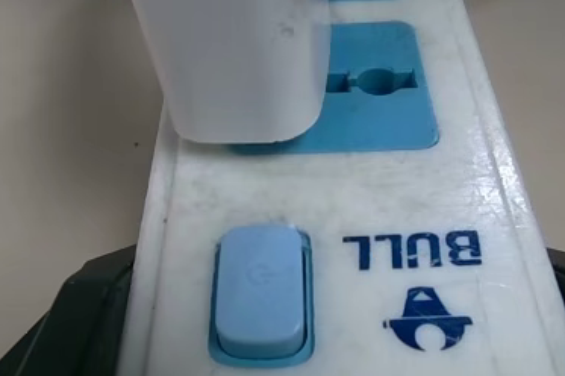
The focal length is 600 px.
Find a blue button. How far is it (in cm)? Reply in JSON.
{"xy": [259, 296], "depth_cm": 7.3}
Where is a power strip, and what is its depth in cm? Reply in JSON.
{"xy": [346, 272], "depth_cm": 7.8}
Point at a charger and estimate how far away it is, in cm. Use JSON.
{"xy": [217, 0], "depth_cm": 6.8}
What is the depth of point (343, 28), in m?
0.107
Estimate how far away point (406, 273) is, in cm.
7.7
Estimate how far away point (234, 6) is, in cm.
6.8
